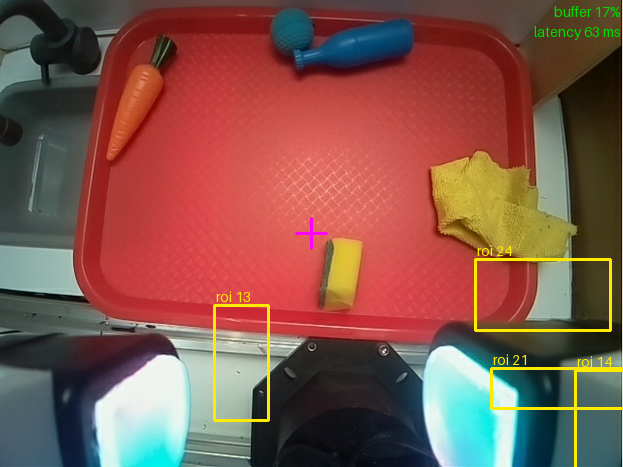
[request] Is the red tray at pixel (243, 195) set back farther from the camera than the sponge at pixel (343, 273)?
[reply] Yes
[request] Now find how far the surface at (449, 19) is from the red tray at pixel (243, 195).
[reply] 274 mm
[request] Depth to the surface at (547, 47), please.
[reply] 275 mm
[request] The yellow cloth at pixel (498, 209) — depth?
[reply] 286 mm
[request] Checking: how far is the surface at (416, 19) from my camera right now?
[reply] 307 mm
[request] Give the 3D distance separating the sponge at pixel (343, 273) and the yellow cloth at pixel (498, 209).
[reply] 162 mm
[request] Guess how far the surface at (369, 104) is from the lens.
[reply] 310 mm
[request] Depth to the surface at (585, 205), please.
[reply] 282 mm
